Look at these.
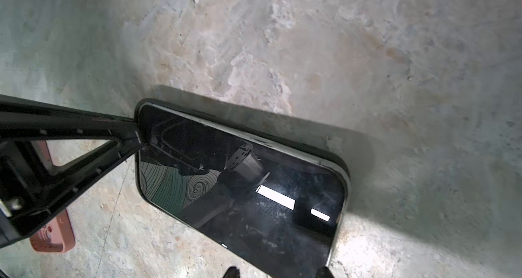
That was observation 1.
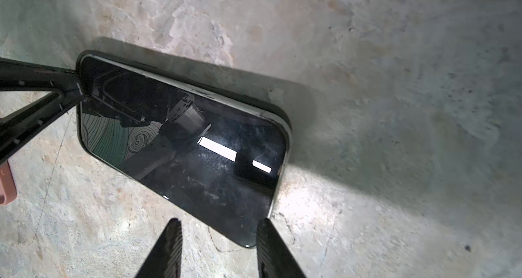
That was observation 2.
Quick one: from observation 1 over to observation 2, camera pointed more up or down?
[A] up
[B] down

B

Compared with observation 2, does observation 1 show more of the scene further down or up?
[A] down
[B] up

B

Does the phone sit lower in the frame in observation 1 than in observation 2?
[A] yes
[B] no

A

